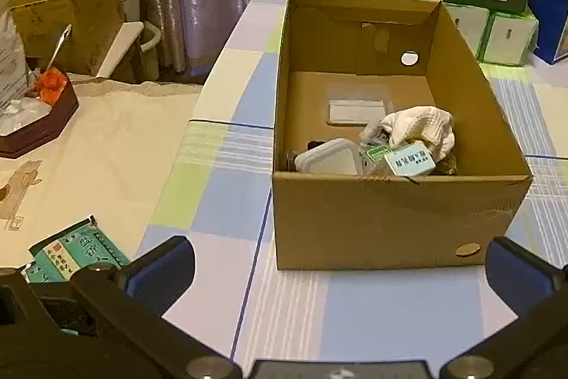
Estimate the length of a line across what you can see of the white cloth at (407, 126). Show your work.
Actual size ~ 8.6 cm
Edges: (382, 120), (454, 139)
Size in pixels = sqrt((454 - 382)**2 + (139 - 120)**2) = 74 px
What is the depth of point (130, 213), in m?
0.745
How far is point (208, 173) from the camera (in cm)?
49.0
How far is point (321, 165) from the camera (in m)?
0.424
